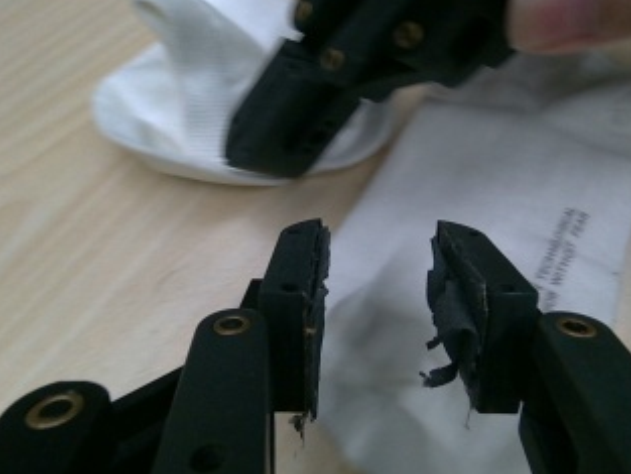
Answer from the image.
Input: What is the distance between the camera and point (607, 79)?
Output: ~0.165 m.
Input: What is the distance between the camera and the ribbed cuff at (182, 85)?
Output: ~0.147 m.
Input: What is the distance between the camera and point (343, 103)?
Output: ~0.116 m.
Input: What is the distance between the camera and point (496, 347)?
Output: ~0.072 m.
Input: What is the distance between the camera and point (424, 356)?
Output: ~0.121 m.
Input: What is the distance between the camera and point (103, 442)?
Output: ~0.058 m.
